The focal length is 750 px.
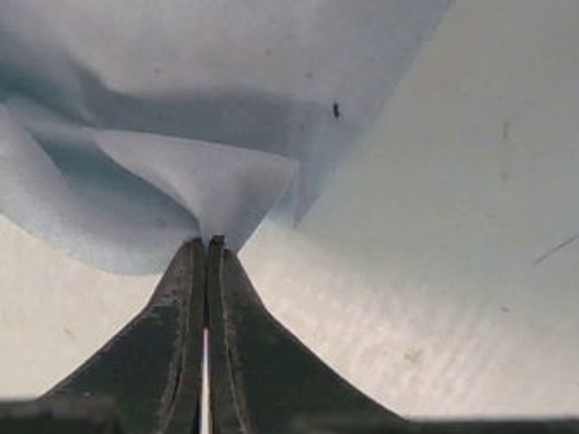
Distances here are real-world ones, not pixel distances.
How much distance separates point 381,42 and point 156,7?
0.163 ft

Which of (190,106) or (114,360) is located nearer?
(114,360)

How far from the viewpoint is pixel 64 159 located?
153 mm

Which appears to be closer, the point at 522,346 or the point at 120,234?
the point at 120,234

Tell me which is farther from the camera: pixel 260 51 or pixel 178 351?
pixel 260 51

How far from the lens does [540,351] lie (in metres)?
0.174

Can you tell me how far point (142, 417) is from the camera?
0.071 meters

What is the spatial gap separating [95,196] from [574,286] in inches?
4.10

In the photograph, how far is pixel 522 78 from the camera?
0.156 meters

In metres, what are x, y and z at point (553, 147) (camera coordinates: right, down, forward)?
(0.054, -0.014, 0.159)

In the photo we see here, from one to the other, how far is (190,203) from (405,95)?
0.051 meters

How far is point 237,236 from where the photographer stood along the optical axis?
5.91 inches

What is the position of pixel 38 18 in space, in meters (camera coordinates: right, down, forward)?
(-0.058, -0.046, 0.166)

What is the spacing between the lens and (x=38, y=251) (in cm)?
18.5

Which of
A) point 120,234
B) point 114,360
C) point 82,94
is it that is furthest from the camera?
point 82,94

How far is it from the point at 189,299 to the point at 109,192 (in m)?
0.047

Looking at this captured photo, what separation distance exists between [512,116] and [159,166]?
2.90 inches

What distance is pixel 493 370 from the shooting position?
17.7cm

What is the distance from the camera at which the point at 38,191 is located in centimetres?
14.9

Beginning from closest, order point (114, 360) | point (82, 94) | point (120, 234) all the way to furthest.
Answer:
point (114, 360) → point (120, 234) → point (82, 94)

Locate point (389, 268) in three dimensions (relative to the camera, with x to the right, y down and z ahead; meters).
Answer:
(0.022, 0.012, 0.173)

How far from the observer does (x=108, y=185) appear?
15.2cm
